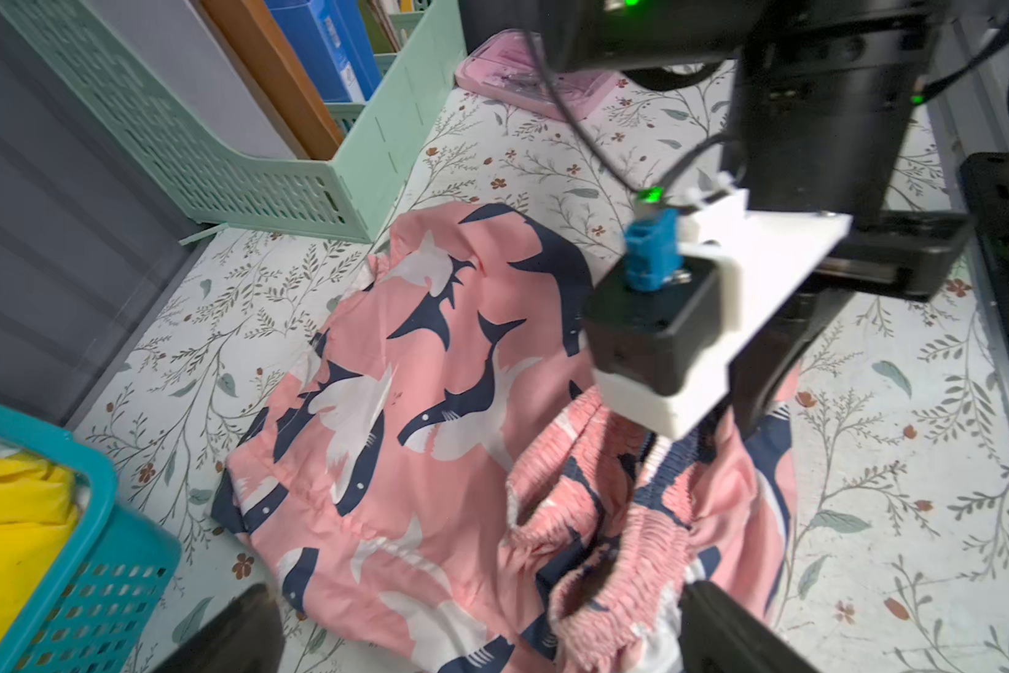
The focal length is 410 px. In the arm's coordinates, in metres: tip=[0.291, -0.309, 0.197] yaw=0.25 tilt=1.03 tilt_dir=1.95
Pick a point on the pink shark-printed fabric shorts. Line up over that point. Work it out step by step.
Pink shark-printed fabric shorts: at (474, 520)
Going straight down, the gripper lands at: (537, 620)
Error right in the picture ≈ -0.039 m
Error up in the picture ≈ 0.054 m
Picture right, in the arm's axes = (cos(yaw), sin(yaw)) = (cos(0.25), sin(0.25)) = (0.969, 0.247)
Picture up, in the arm's axes = (-sin(yaw), cos(yaw)) = (-0.247, 0.969)
Move = error right × picture right + error up × picture up = -0.039 × (0.969, 0.247) + 0.054 × (-0.247, 0.969) = (-0.051, 0.043) m
Goal = tip + move = (0.291, -0.309) + (-0.051, 0.043) = (0.240, -0.266) m
Distance to move = √((-0.051)² + 0.043²) = 0.067 m
Already lined up (within 0.02 m)? 0.067 ≥ 0.02, so no
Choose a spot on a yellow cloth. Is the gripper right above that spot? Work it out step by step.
Yellow cloth: at (3, 546)
Going straight down, the gripper lands at: (537, 620)
Error right in the picture ≈ -0.275 m
Error up in the picture ≈ 0.033 m
Picture right, in the arm's axes = (cos(yaw), sin(yaw)) = (cos(0.25), sin(0.25)) = (0.969, 0.247)
Picture up, in the arm's axes = (-sin(yaw), cos(yaw)) = (-0.247, 0.969)
Move = error right × picture right + error up × picture up = -0.275 × (0.969, 0.247) + 0.033 × (-0.247, 0.969) = (-0.275, -0.036) m
Goal = tip + move = (0.291, -0.309) + (-0.275, -0.036) = (0.016, -0.345) m
Distance to move = √((-0.275)² + (-0.036)²) = 0.277 m
Lined up (within 0.02 m)? 0.277 ≥ 0.02, so no
